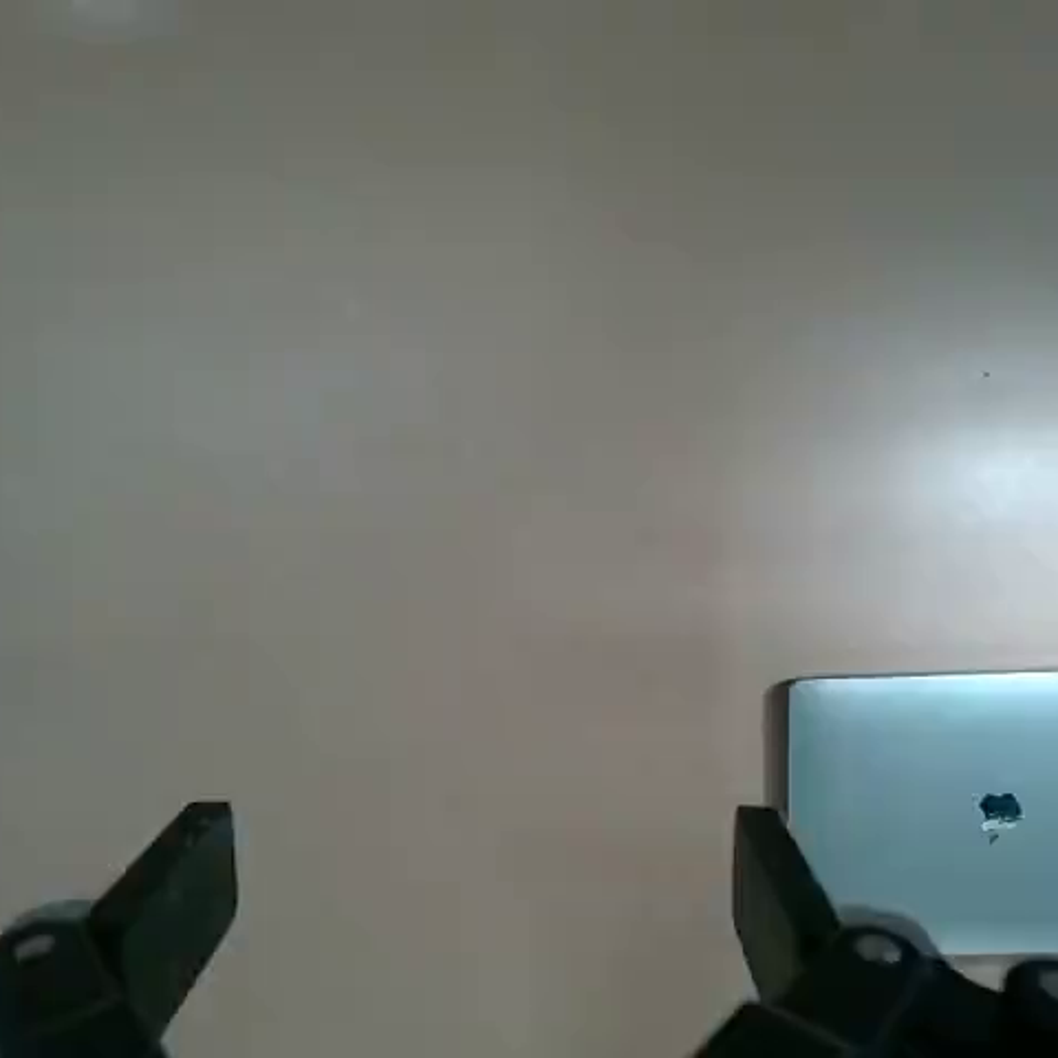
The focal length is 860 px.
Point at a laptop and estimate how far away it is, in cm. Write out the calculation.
Pixel: (1023, 814)
Edge pixels: (1000, 675), (1000, 953)
Size in pixels = 953 - 675 = 278 px
Real size ≈ 20.6 cm
Distance = focal length · real size / size in pixels = 860 · 20.6 / 278 = 63.7 cm
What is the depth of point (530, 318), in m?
0.590
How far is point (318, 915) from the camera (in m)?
0.629
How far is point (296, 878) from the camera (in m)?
0.627
